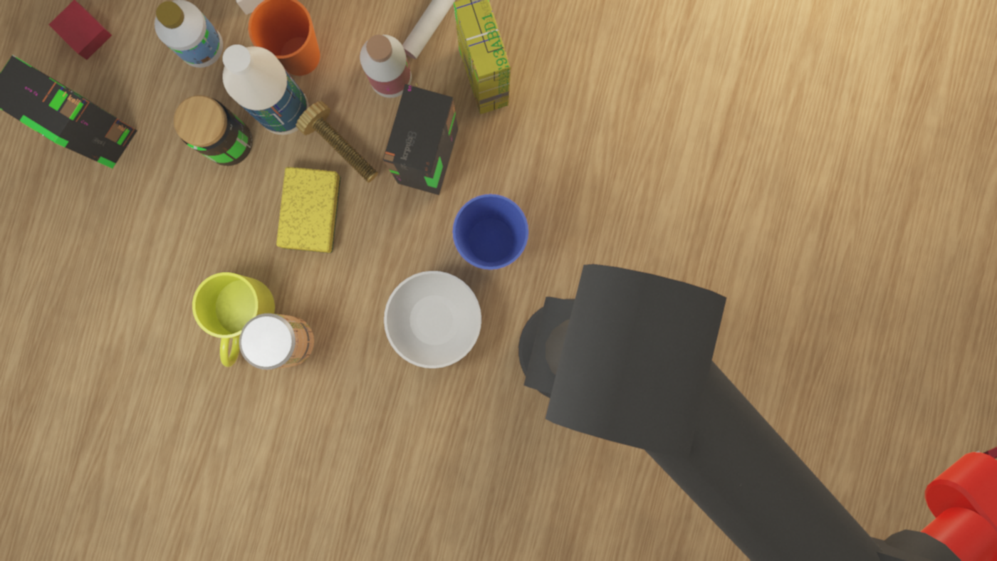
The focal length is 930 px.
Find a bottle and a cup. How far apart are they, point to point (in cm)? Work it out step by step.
Bottle: pixel (385, 65), depth ≈ 112.5 cm
Cup: pixel (285, 34), depth ≈ 121.3 cm
Offset in the image plane ≈ 15.4 cm
Depth offset = 121.3 - 112.5 = 8.8 cm
Straight-line distance = sqrt(offset in the image plane^2 + depth offset^2) = sqrt(15.4^2 + 8.8^2) = 17.7 cm
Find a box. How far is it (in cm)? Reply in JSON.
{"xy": [483, 54], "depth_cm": 105.6}
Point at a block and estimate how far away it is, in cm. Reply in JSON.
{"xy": [80, 30], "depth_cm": 120.6}
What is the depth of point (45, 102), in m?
1.061
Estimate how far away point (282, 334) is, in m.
1.087
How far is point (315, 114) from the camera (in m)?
1.180
